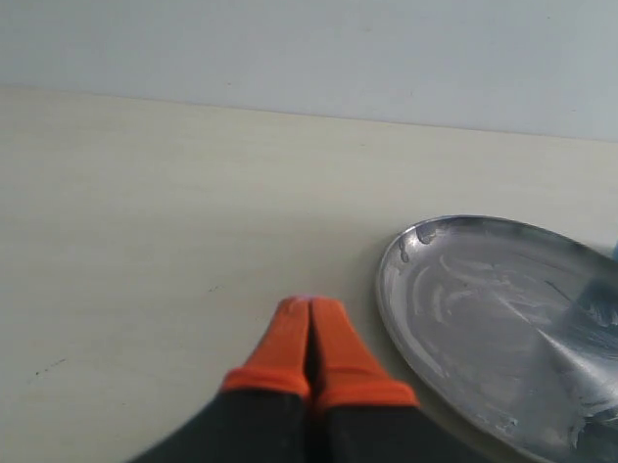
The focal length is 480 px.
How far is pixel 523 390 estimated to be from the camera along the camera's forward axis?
33.1cm

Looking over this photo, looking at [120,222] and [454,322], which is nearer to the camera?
[454,322]

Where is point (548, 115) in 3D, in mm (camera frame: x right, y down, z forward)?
(342, -165, 687)

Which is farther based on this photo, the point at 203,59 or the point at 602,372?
the point at 203,59

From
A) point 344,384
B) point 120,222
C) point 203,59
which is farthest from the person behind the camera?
point 203,59

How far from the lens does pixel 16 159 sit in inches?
18.75

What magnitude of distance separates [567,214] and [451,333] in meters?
0.263

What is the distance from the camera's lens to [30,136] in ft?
1.686

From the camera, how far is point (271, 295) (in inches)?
14.69

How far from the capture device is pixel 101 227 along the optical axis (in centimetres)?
41.1

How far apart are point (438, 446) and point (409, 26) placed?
1.997ft

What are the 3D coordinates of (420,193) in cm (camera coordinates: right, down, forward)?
(12.3, -4.2, 52.9)

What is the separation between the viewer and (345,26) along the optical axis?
0.587 meters

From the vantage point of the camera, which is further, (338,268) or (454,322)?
(338,268)

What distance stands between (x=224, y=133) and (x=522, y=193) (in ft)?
1.174

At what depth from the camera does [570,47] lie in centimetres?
62.4

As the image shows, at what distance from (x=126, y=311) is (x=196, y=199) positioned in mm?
150

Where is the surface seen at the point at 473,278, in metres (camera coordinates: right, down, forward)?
(0.141, 0.040, 0.416)

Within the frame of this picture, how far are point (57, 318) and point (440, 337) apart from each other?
0.267m

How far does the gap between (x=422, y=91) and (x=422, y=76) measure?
0.069ft

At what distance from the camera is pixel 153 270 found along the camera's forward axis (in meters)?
0.379

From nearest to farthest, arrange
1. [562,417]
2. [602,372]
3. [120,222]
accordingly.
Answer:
[562,417], [602,372], [120,222]

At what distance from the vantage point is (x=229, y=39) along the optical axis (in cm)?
58.7
